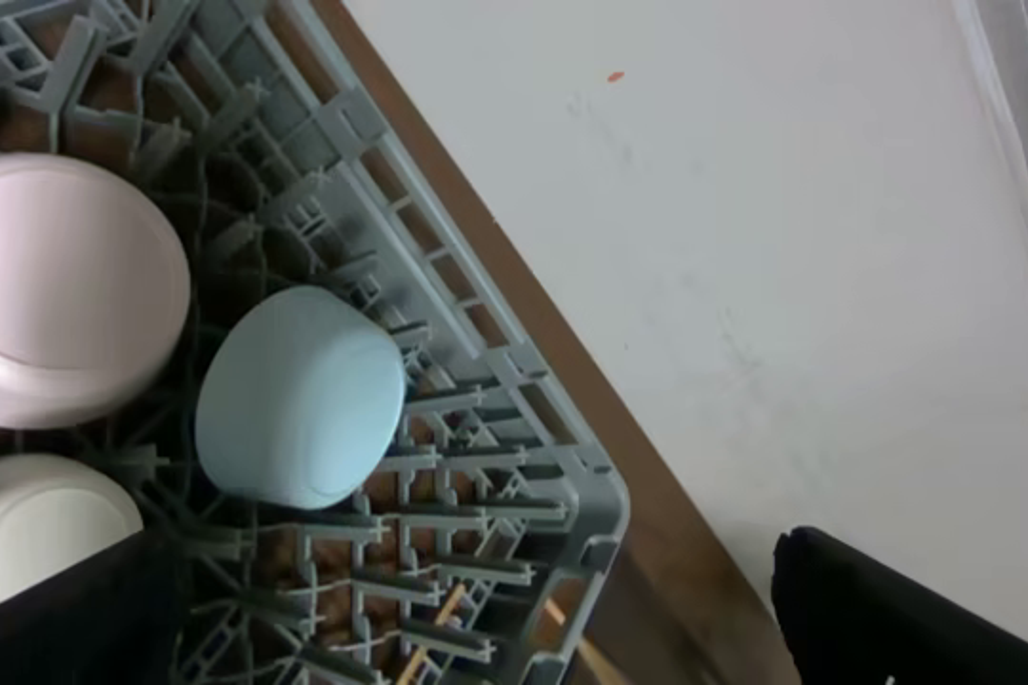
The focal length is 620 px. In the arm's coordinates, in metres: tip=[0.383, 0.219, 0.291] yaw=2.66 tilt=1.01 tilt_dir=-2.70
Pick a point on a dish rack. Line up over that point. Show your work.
Dish rack: pixel (427, 592)
Where the gripper would land: (61, 532)
Offset right in the picture ≈ 0.177 m
Offset up in the picture ≈ -0.033 m
Picture right, in the arm's axes = (cos(yaw), sin(yaw)) = (cos(2.66), sin(2.66)) = (-0.886, 0.463)
Picture up, in the arm's axes = (-sin(yaw), cos(yaw)) = (-0.463, -0.886)
Move = offset right × picture right + offset up × picture up = 0.177 × (-0.886, 0.463) + (-0.033) × (-0.463, -0.886) = (-0.142, 0.111) m
New position = tip + move = (0.383, 0.219) + (-0.142, 0.111) = (0.241, 0.330) m
Length of the move = √((-0.142)² + 0.111²) = 0.180 m
Lined up before the move (within 0.02 m)? 0.180 ≥ 0.02, so no
